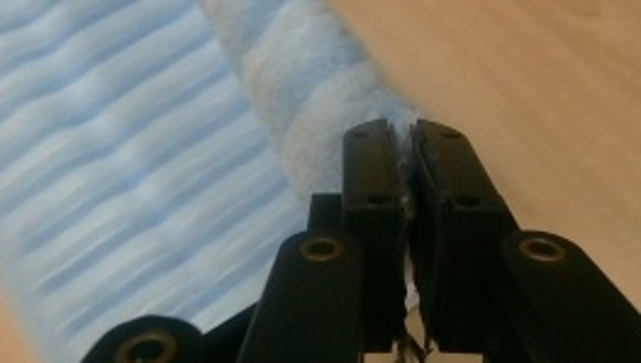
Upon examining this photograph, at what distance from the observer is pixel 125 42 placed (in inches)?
9.35

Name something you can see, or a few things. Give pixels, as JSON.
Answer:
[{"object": "towel", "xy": [252, 18]}]

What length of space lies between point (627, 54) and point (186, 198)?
0.669 ft

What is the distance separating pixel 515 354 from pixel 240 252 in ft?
0.493

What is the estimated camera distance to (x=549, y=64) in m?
0.230

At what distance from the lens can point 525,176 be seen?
21.5 centimetres

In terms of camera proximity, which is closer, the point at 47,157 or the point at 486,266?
the point at 486,266

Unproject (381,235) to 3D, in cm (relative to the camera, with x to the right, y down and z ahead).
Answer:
(0.9, 0.8, 7.9)

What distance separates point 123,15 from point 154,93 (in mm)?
44

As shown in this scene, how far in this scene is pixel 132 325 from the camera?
6.4 cm

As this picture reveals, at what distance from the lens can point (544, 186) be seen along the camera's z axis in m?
0.214

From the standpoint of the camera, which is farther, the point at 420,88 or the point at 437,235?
the point at 420,88

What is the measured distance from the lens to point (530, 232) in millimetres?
75

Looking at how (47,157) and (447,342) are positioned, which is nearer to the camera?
(447,342)

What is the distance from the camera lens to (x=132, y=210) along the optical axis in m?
0.216

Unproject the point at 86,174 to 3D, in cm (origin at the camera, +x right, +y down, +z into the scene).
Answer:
(-9.5, -0.3, 22.0)

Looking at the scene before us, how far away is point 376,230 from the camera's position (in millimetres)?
79

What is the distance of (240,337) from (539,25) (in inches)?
8.68
